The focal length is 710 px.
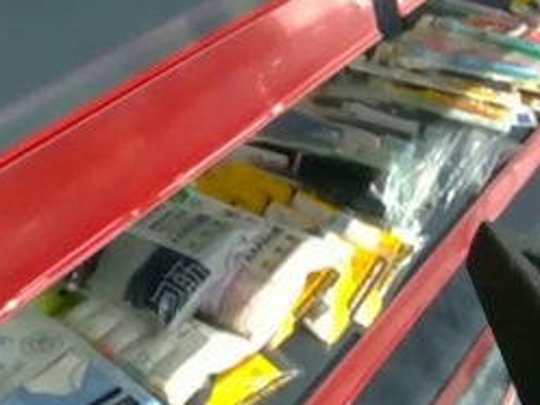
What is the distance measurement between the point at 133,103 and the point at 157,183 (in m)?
0.027

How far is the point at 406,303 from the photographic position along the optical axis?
2.390 feet

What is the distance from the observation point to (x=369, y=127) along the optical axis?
0.867m

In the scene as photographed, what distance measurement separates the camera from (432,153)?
829mm

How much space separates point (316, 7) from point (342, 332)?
0.431 meters

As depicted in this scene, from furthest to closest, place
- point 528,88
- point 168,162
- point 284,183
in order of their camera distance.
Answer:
point 528,88, point 284,183, point 168,162

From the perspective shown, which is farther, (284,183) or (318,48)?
(284,183)

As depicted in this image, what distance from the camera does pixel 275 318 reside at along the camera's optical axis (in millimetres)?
632

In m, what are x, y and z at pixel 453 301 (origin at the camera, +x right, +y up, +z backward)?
(0.292, -0.163, -1.217)

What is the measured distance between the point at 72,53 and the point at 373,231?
0.532m

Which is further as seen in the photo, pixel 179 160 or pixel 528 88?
pixel 528 88

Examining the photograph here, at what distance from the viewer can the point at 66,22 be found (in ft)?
0.766

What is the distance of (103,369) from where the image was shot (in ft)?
1.840

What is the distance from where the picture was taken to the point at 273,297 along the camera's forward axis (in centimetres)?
63.3

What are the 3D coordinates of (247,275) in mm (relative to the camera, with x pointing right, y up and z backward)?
(-21, -64, -636)

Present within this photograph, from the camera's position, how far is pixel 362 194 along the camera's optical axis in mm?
772

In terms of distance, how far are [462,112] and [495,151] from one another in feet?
0.283

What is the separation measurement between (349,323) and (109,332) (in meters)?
0.224

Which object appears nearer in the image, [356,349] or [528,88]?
[356,349]

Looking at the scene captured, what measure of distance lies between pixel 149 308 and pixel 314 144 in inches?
12.43

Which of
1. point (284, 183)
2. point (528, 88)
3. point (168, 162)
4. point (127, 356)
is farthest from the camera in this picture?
point (528, 88)

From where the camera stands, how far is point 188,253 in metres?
0.617

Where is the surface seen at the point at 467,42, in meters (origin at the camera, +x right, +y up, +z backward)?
(0.272, 0.224, -1.106)
